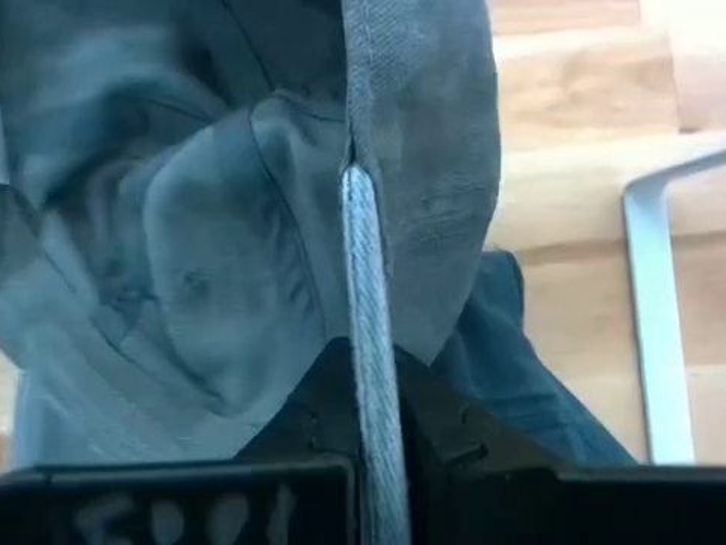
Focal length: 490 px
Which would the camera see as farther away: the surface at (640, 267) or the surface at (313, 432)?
surface at (640, 267)
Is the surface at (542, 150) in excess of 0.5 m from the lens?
No
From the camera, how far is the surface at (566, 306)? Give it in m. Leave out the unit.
0.201
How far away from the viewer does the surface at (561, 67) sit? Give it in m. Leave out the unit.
0.205
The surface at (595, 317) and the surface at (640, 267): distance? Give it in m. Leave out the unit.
0.027
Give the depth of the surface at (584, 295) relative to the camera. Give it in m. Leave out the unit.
0.201
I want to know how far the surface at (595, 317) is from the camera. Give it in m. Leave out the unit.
0.201
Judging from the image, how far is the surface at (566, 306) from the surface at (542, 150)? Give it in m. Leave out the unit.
0.063
